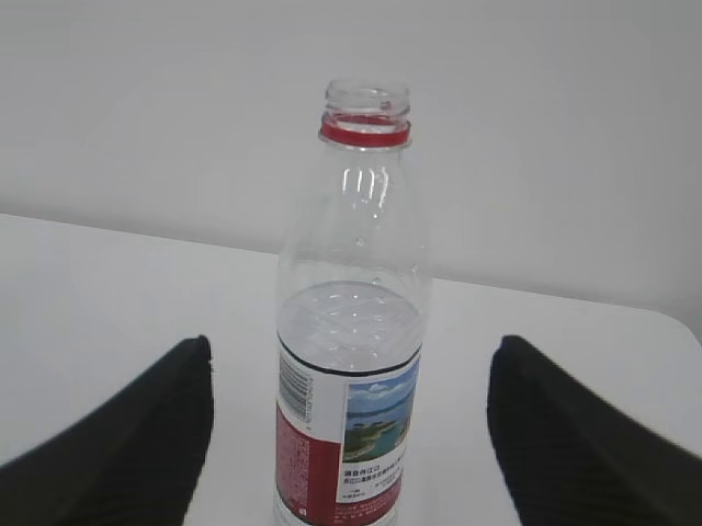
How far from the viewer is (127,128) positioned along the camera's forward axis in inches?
19.72

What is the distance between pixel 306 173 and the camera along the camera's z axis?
1.615 ft

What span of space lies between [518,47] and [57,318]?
0.408m

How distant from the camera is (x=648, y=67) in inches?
15.92

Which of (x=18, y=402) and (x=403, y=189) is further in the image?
(x=403, y=189)

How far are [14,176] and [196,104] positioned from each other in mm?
220

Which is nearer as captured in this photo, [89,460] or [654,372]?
[89,460]

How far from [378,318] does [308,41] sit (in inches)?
12.04

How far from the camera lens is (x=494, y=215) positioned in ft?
1.583

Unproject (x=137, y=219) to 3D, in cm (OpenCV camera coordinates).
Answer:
(-21.9, -2.3, 54.8)

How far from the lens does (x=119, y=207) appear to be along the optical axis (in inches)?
21.45

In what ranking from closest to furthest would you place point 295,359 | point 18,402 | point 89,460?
point 89,460, point 295,359, point 18,402

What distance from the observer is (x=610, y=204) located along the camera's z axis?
0.461 metres

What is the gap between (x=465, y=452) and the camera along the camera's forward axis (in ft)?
1.080

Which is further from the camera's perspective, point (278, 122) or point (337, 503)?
point (278, 122)

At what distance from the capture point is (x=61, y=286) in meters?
0.453

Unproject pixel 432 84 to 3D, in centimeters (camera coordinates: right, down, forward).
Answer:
(6.4, -12.8, 43.6)

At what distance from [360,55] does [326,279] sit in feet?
0.939

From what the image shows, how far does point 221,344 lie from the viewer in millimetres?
401

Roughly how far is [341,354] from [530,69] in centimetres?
31.4

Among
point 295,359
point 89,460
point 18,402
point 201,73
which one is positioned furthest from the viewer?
point 201,73

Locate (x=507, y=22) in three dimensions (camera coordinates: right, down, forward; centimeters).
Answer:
(11.5, -16.5, 40.5)

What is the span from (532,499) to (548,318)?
15.41 inches
